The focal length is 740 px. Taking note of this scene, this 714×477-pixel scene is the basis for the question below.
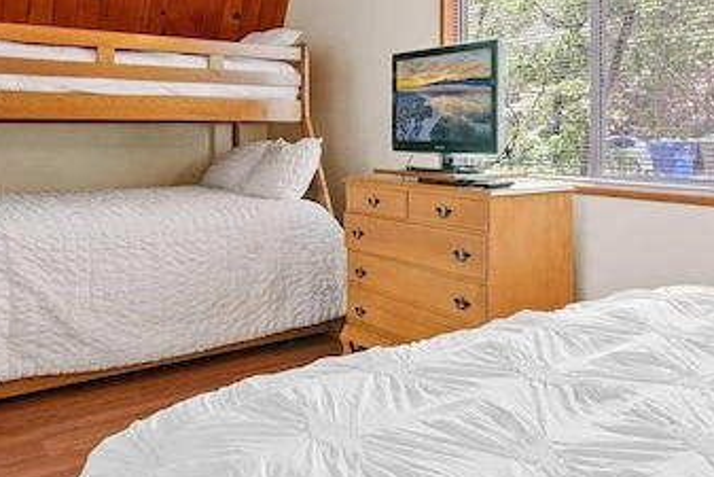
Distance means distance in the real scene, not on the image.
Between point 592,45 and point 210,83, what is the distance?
6.19 ft

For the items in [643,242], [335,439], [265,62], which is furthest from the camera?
[265,62]

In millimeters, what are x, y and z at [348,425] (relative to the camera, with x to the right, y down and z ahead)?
(-9, 256, 1048)

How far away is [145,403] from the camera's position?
306 cm

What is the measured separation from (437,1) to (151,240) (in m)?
1.68

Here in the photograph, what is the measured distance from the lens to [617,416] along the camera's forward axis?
3.45 ft

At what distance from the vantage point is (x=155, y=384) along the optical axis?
3.29 metres

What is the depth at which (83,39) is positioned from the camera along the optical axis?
3417 millimetres

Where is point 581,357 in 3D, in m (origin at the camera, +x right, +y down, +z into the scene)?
(0.41, 0.21, 1.32)

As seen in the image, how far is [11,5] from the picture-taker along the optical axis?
155 inches

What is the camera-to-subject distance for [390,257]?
2.95m

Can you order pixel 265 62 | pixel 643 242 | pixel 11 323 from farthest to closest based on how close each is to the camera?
pixel 265 62
pixel 11 323
pixel 643 242

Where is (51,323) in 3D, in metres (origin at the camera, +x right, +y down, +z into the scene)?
(-1.20, 0.33, 3.10)

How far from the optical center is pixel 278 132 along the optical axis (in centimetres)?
481

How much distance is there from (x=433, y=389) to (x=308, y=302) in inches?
100

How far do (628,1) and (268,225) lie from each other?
6.16 ft

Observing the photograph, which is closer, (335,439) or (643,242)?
(335,439)

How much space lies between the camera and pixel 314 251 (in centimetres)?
368

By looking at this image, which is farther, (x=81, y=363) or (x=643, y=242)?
(x=81, y=363)

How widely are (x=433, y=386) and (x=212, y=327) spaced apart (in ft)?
7.87

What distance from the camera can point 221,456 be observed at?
0.96 metres

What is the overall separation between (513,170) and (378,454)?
2386 millimetres

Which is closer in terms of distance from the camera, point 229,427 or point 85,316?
point 229,427
